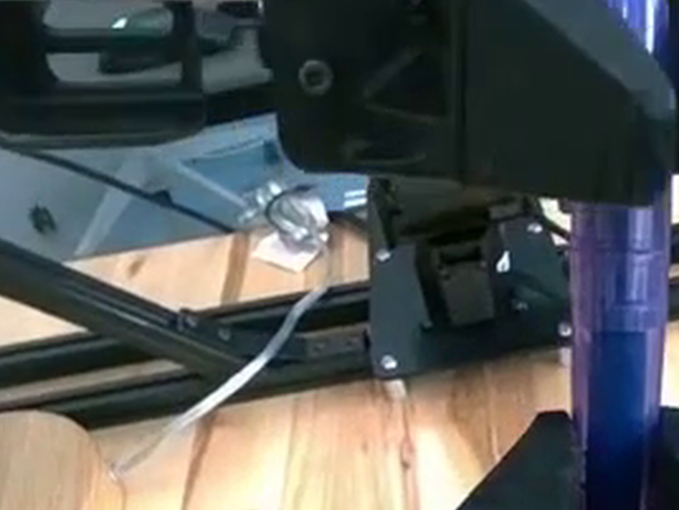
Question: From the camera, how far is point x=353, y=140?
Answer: 12.5 cm, roughly.

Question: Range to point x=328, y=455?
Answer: Roughly 47.6 cm.

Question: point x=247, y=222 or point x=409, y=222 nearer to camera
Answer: Point x=409, y=222, it seems.

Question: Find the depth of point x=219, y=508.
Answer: About 46.7 cm.

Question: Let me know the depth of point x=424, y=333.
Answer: About 49.9 cm from the camera.

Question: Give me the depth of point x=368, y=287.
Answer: I'd say 55.8 cm.

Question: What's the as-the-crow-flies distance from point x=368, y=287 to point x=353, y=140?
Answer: Somewhere around 43.5 cm.

